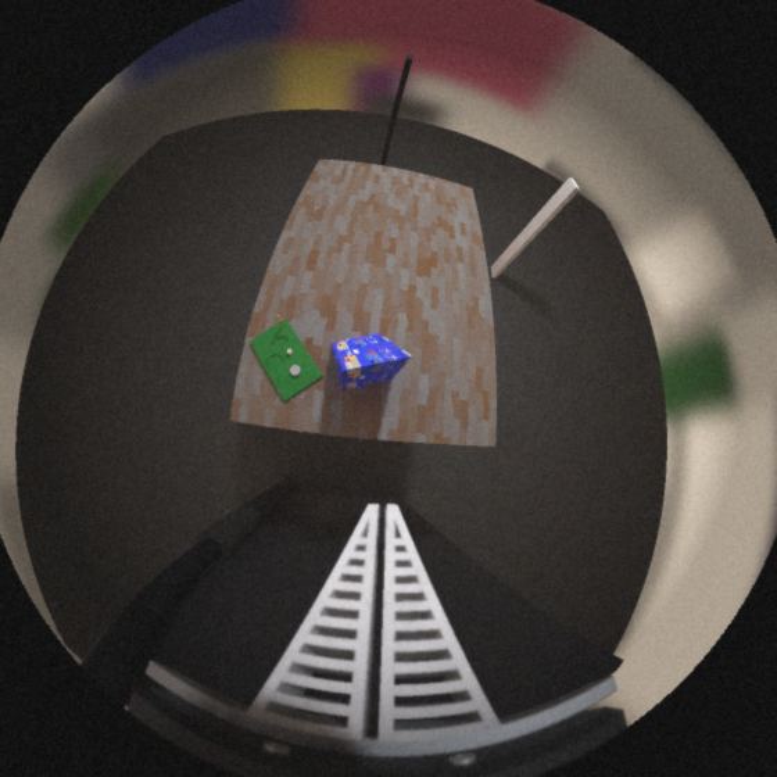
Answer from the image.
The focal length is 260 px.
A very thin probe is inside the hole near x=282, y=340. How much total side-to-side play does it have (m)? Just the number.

0.03

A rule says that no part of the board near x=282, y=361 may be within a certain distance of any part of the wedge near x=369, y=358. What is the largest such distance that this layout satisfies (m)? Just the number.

0.03

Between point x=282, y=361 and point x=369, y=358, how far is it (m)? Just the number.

0.24

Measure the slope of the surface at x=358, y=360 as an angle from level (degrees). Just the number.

55

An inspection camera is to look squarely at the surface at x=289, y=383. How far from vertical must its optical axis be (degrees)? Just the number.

1

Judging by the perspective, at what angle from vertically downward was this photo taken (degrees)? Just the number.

15

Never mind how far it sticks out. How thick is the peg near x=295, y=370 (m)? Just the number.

0.02

